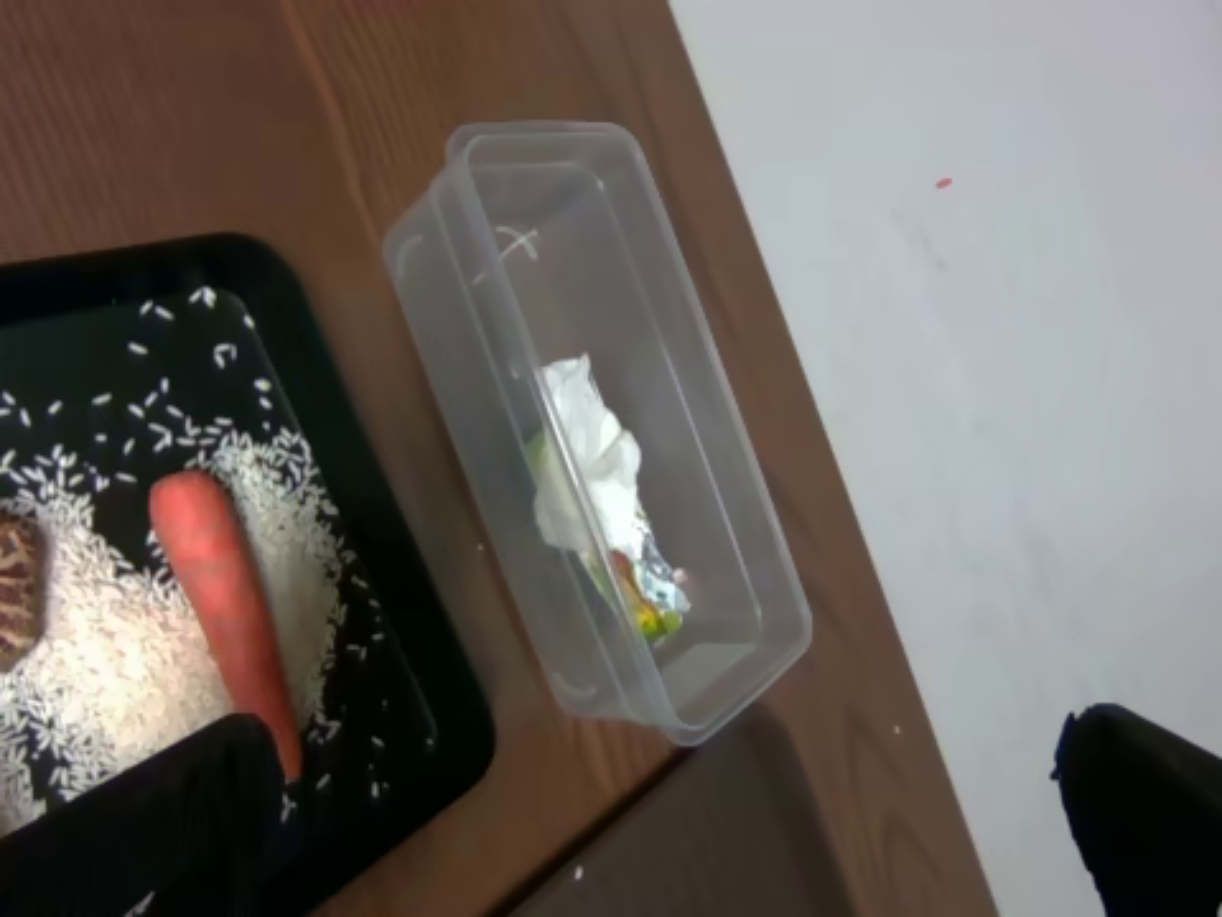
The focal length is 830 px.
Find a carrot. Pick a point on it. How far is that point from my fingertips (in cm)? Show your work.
Where the fingertips would meet: at (665, 752), depth ≈ 9.5 cm
Carrot: at (194, 513), depth ≈ 33.5 cm
Forward = object depth - fingertip depth = 33.5 - 9.5 = 24.0 cm
Right of the fingertips ≈ -19.4 cm
Down from the fingertips ≈ -1.2 cm
Total distance = sqrt(forward^2 + right^2 + down^2) = sqrt(24.0^2 + (-19.4)^2 + (-1.2)^2) = 30.9 cm
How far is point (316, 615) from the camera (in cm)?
38.6
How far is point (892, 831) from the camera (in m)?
0.665
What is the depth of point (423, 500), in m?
0.440
